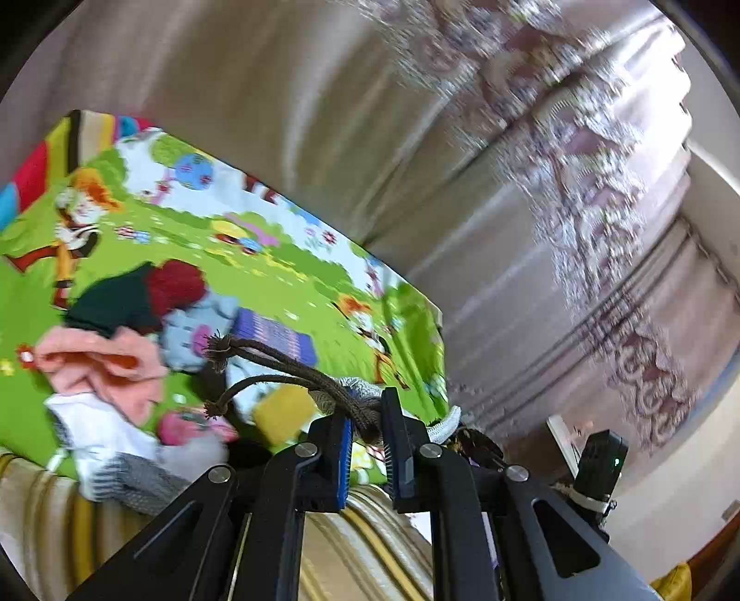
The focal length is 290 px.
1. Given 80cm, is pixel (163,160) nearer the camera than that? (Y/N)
Y
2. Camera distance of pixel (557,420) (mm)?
around 1320mm
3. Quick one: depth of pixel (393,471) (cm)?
around 7.3cm
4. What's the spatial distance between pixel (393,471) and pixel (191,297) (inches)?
around 11.7in
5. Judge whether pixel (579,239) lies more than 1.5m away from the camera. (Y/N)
N
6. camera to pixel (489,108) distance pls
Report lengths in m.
around 0.483m
